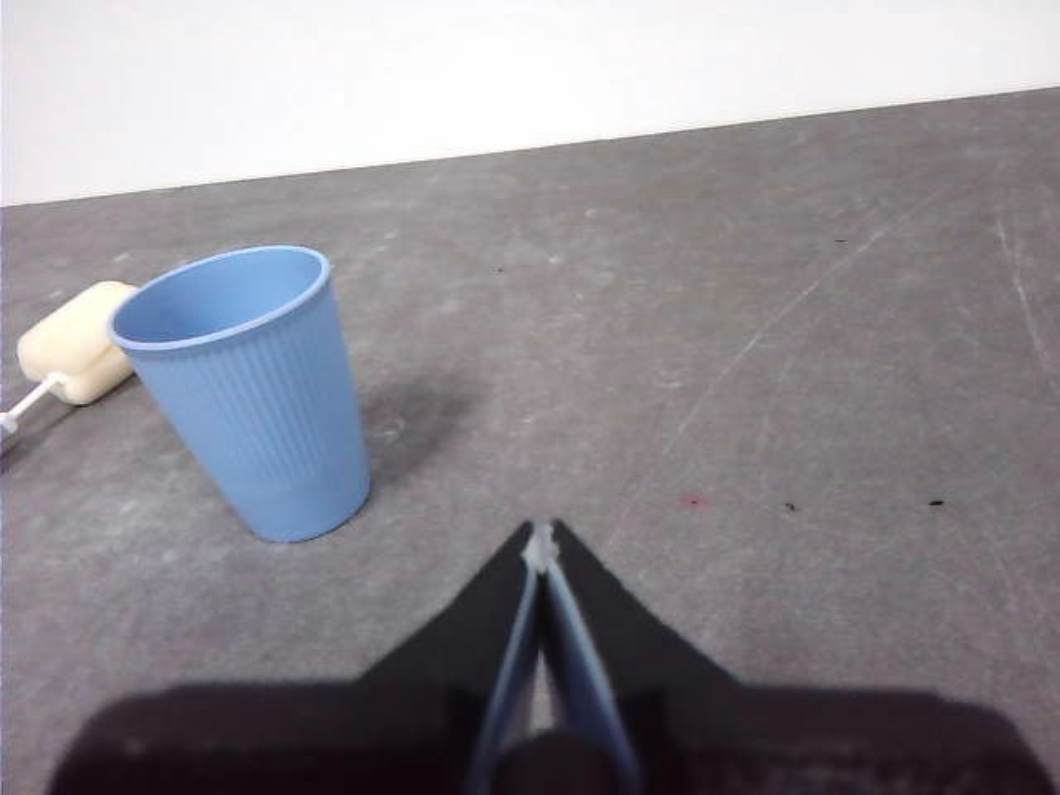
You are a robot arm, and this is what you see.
1. Locate the cup and estimate the distance from the camera (mm).
(x=250, y=390), 267 mm
2. Can you estimate how long the yellowish fruit is? A rough figure will do.
Yellowish fruit not found.
